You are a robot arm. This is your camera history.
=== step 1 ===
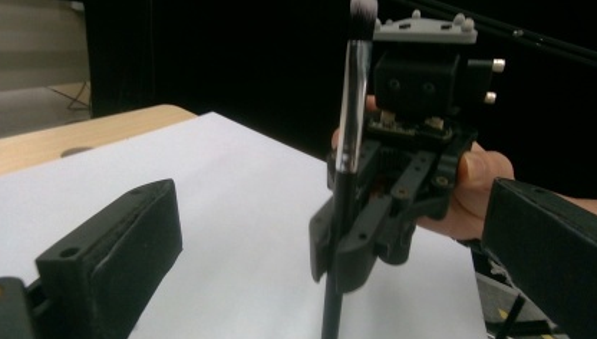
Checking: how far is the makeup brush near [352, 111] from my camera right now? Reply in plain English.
In camera coordinates, the makeup brush near [352, 111] has a depth of 10.0cm.
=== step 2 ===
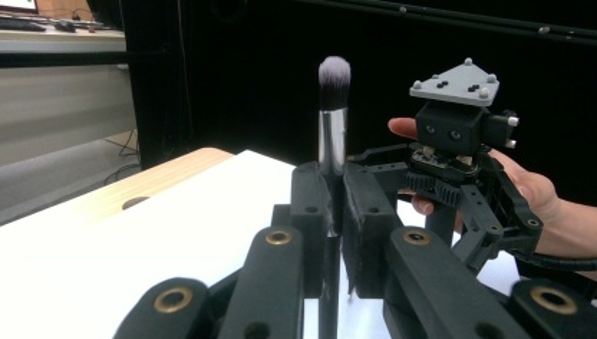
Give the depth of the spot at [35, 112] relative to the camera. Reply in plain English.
The estimated depth of the spot at [35, 112] from the camera is 129.9cm.
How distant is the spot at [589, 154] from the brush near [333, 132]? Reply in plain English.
The estimated distance from the spot at [589, 154] to the brush near [333, 132] is 123.5cm.
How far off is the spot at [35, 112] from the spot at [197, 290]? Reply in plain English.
The distance separating the spot at [197, 290] and the spot at [35, 112] is roughly 166.9cm.
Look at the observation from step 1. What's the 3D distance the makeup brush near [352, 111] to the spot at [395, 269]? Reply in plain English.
The Euclidean distance from the makeup brush near [352, 111] to the spot at [395, 269] measures 31.2cm.
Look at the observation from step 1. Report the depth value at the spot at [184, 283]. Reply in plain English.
The spot at [184, 283] sits 26.4cm from the camera.
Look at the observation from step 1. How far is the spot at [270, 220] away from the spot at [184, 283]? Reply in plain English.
As the crow flies, the spot at [270, 220] to the spot at [184, 283] is 13.3cm.
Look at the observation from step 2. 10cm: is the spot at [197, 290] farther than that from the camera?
no
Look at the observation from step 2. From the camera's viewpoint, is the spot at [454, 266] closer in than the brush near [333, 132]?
yes
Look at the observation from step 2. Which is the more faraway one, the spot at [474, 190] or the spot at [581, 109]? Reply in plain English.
Of the spot at [474, 190] and the spot at [581, 109], the camera is farther from the spot at [581, 109].
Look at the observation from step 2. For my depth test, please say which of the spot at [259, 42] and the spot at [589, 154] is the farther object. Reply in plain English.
Of the spot at [259, 42] and the spot at [589, 154], the one farther from the camera is the spot at [259, 42].
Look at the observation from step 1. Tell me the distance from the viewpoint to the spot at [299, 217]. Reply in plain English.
The spot at [299, 217] appears at a camera distance of 39.6cm.
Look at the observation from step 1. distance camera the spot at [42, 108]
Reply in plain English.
The spot at [42, 108] is at a depth of 161.9cm.
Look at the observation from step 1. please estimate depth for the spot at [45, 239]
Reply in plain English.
The spot at [45, 239] appears at a camera distance of 26.0cm.
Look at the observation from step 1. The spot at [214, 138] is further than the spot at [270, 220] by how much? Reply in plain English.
The depth of the spot at [214, 138] exceeds that of the spot at [270, 220] by 14.3cm.
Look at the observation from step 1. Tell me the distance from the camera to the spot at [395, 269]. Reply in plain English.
The camera is separated from the spot at [395, 269] by 36.4cm.
